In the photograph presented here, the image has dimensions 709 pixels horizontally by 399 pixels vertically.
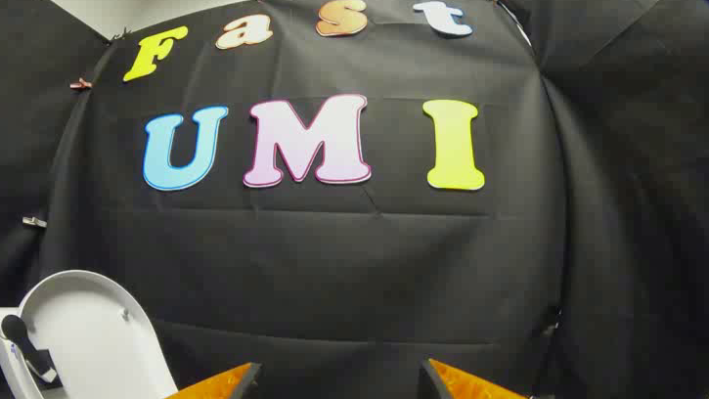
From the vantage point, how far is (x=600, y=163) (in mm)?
675

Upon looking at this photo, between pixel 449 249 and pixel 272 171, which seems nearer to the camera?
pixel 449 249

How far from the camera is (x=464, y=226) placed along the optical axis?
2.598 ft

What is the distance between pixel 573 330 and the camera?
646mm

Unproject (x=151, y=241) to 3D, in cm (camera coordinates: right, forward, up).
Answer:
(-63.5, 85.1, -13.2)

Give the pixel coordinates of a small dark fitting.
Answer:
(28, 347)

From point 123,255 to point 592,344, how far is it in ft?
4.68

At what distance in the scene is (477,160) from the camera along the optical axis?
0.85 meters

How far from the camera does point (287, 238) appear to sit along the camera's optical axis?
0.81 meters

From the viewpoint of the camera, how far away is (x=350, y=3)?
1.13 metres

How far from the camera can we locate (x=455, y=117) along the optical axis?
89.6 centimetres

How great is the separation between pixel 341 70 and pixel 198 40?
2.491ft

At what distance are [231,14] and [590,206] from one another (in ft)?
5.51

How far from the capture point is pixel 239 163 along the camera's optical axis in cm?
90.7

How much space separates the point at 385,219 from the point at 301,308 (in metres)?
0.34

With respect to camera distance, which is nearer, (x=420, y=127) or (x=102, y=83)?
(x=420, y=127)

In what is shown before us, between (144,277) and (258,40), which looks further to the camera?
(258,40)

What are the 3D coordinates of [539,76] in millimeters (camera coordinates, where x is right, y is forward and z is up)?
(635, 902, 506)
